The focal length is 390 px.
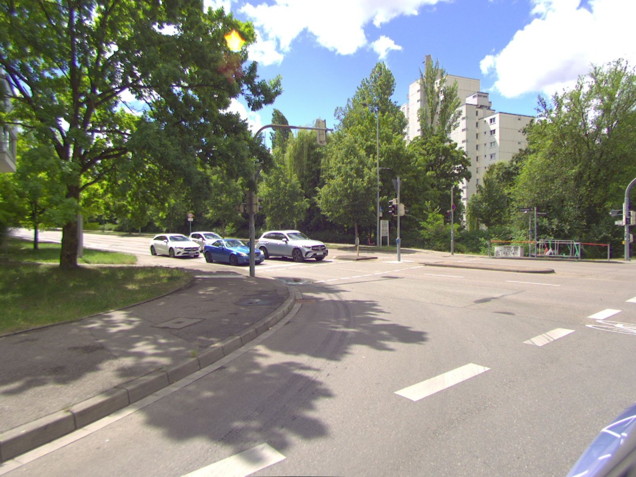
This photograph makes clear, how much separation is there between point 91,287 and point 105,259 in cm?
1074

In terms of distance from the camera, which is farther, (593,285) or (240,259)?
(240,259)

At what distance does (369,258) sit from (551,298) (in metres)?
12.7

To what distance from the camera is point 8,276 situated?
9.88 m

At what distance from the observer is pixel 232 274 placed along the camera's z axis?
1385 cm

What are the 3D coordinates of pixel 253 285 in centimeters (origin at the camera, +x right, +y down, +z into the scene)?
(-177, 123, 1059)

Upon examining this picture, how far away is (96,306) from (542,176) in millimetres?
37372

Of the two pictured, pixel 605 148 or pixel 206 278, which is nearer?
pixel 206 278

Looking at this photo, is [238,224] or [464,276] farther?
[238,224]

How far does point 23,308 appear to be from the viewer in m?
6.80

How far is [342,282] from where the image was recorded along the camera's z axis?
1283 centimetres

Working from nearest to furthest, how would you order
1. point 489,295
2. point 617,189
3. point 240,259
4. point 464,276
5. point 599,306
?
point 599,306, point 489,295, point 464,276, point 240,259, point 617,189

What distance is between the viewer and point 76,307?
7.02m

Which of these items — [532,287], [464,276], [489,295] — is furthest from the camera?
[464,276]

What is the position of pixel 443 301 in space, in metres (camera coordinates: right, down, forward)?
(2.88, 1.39, 9.29)

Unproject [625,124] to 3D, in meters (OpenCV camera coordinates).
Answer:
(23.84, -8.56, 31.86)

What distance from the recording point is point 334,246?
103 ft

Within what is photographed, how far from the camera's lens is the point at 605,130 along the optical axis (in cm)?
3465

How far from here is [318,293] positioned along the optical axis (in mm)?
10214

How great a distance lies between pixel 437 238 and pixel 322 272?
753 inches

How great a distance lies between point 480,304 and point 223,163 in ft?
26.0

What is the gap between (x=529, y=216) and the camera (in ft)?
117

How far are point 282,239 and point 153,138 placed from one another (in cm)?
1389
